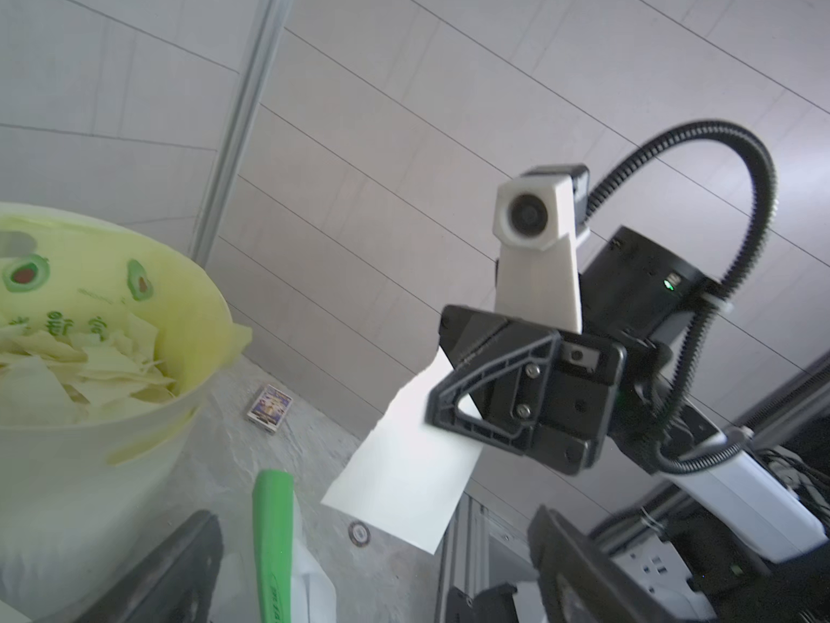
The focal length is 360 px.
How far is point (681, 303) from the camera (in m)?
0.22
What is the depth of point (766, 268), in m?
0.53
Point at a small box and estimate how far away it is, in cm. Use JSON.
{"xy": [271, 405], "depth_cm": 69.9}
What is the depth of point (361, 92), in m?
0.61
